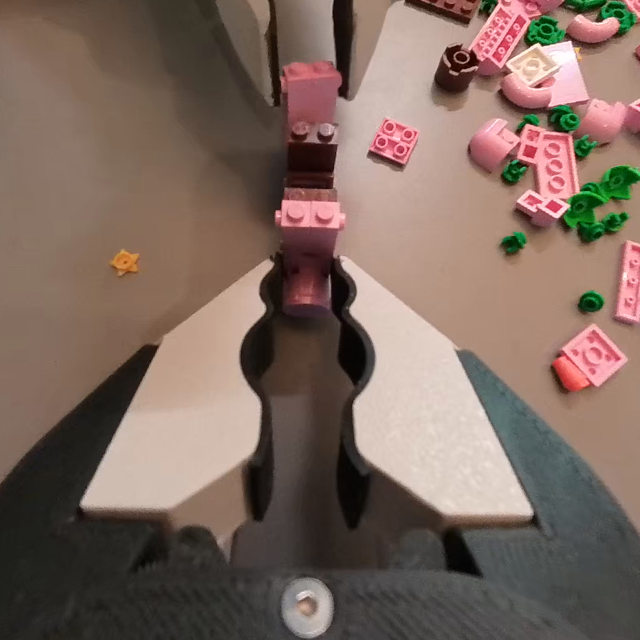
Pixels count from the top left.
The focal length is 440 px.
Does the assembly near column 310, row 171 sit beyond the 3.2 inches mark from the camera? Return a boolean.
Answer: true
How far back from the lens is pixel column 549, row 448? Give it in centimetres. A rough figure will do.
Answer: 7 centimetres
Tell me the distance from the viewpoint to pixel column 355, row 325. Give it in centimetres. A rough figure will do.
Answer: 10 centimetres
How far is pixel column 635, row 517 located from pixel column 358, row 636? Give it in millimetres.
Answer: 140 millimetres
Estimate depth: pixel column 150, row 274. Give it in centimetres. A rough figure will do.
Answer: 16 centimetres
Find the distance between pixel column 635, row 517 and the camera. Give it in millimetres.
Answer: 147 millimetres
